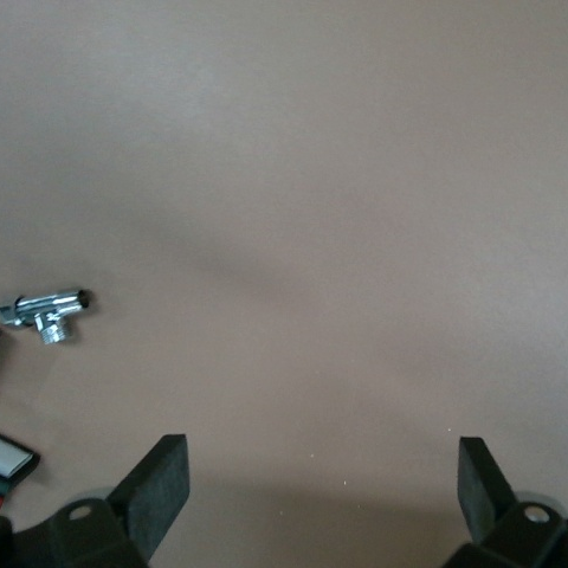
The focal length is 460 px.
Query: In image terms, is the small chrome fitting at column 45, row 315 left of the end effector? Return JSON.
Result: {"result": true}
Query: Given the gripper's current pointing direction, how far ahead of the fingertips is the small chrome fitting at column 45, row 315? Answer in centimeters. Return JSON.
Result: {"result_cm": 17.4}
